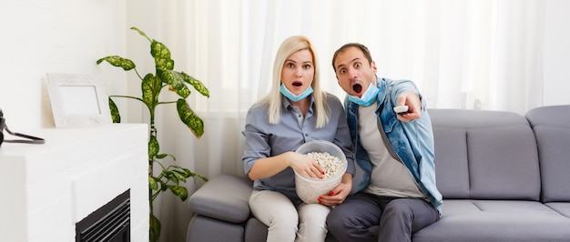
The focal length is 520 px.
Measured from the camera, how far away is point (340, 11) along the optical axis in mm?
3045

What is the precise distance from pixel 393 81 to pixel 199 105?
1187 mm

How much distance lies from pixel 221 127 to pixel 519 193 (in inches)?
66.8

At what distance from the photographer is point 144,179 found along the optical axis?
2.34 metres

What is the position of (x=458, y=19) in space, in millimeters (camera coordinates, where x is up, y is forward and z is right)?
(598, 3068, 1021)

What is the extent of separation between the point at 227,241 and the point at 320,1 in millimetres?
1491

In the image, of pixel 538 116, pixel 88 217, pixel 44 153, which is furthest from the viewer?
pixel 538 116

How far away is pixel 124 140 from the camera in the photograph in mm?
2102

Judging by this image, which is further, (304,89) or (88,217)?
(304,89)

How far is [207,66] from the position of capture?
308 cm

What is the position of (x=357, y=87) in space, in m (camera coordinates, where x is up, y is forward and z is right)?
(0.16, 2.48, 0.35)

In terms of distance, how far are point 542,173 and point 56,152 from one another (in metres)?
2.44

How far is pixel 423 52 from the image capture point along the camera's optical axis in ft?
10.1

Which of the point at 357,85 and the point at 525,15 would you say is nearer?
the point at 357,85

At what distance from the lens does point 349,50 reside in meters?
2.51

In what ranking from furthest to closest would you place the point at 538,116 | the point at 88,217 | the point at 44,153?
the point at 538,116 → the point at 88,217 → the point at 44,153

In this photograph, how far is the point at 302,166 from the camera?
2.34 meters

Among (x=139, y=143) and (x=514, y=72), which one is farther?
(x=514, y=72)

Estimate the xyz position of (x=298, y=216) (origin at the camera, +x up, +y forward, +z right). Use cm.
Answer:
(-44, 237, 6)

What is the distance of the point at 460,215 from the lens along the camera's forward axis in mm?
2455

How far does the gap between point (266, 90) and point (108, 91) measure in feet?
2.88

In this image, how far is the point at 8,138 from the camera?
1.75m

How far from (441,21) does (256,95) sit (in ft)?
3.87
